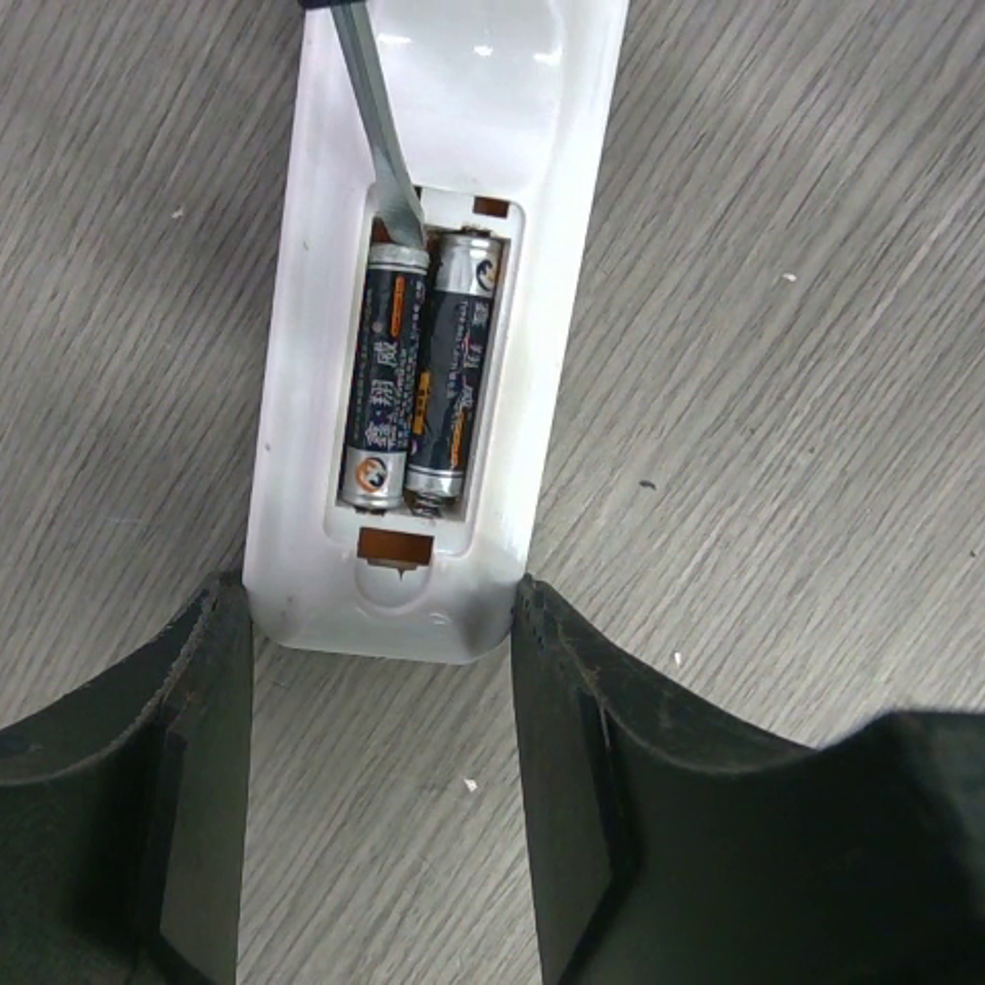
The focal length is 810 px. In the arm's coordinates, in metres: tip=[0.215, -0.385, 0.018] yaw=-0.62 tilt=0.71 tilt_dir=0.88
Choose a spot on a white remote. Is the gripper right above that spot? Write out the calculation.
White remote: pixel (425, 103)
Going straight down, the gripper lands at: (388, 595)
Offset right in the picture ~ 0.005 m
Offset up in the picture ~ 0.081 m
Picture right, in the arm's axes = (cos(yaw), sin(yaw)) = (cos(-0.62), sin(-0.62)) = (0.814, -0.581)
Picture up, in the arm's axes = (-sin(yaw), cos(yaw)) = (0.581, 0.814)
Move = offset right * picture right + offset up * picture up = 0.005 * (0.814, -0.581) + 0.081 * (0.581, 0.814) = (0.051, 0.063) m
New position = tip + move = (0.215, -0.385) + (0.051, 0.063) = (0.266, -0.322) m
Distance to move = sqrt(0.051**2 + 0.063**2) = 0.081 m
Lined up (within 0.02 m)? 0.081 >= 0.02, so no
